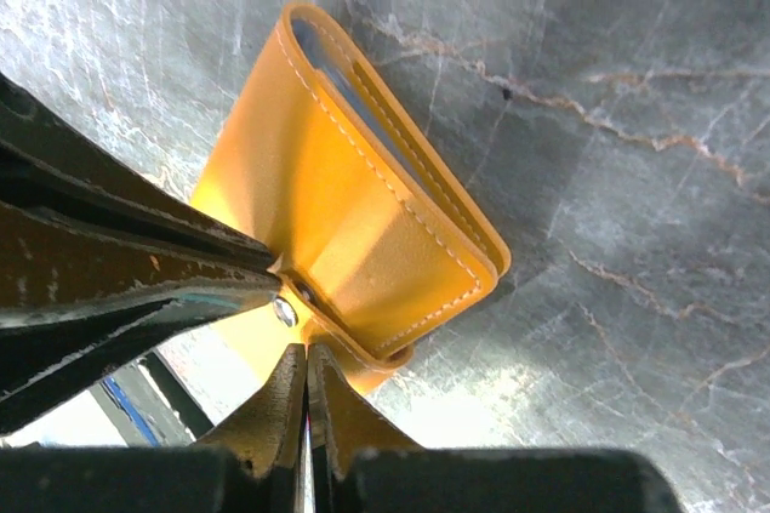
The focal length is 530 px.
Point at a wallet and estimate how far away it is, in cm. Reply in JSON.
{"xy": [328, 178], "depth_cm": 11.9}
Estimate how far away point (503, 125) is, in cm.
10.3
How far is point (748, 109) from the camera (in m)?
0.077
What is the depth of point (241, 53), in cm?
14.4
